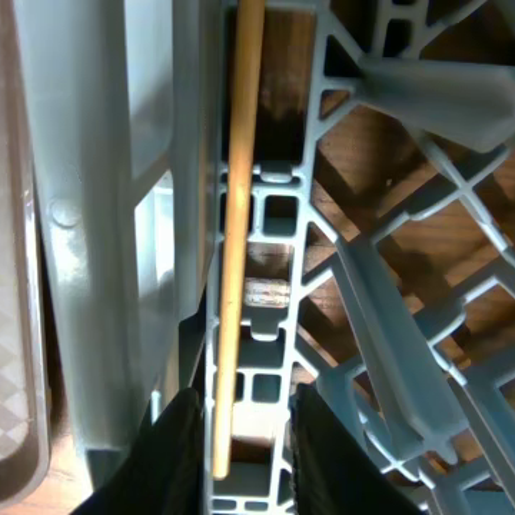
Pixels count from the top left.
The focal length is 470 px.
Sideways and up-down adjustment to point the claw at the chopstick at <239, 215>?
0mm to the right and 23mm up.

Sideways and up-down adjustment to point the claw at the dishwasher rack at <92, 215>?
18mm to the left and 51mm up.

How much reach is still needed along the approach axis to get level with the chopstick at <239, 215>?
~63mm.

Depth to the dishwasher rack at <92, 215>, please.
~59mm.

